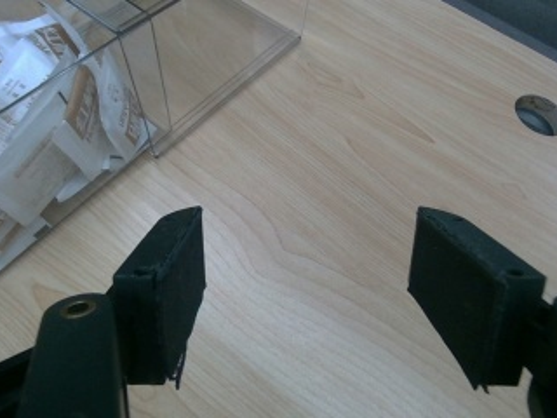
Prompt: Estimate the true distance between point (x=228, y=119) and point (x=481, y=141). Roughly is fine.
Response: 22 cm.

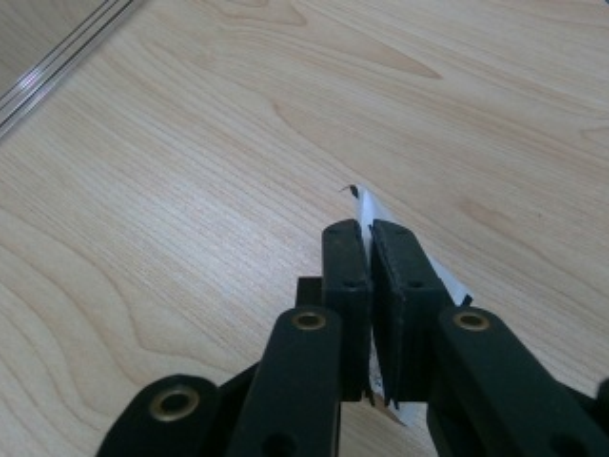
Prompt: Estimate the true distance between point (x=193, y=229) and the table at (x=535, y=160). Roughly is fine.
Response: 14 cm.

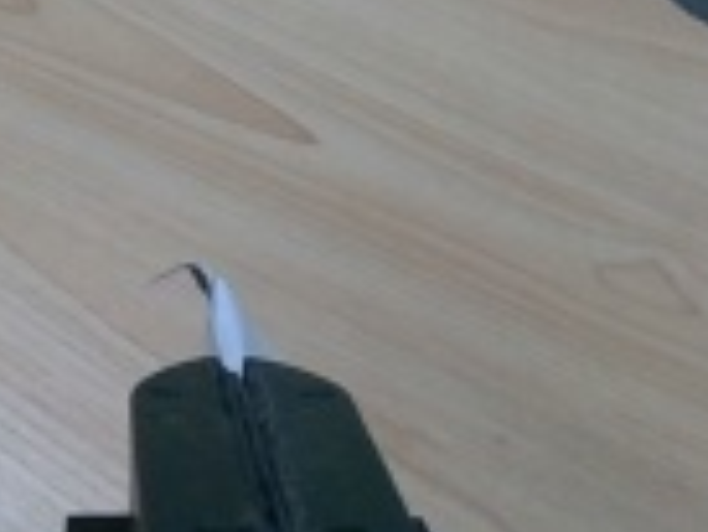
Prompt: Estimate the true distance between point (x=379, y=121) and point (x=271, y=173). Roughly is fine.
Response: 3 cm.

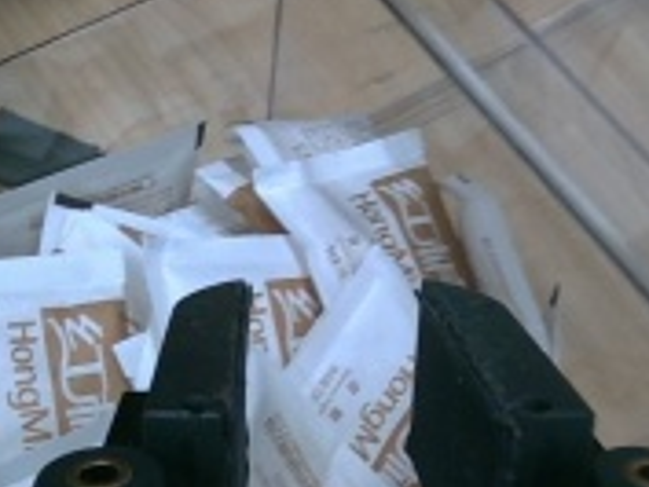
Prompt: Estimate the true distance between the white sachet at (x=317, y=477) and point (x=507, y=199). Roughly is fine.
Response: 8 cm.

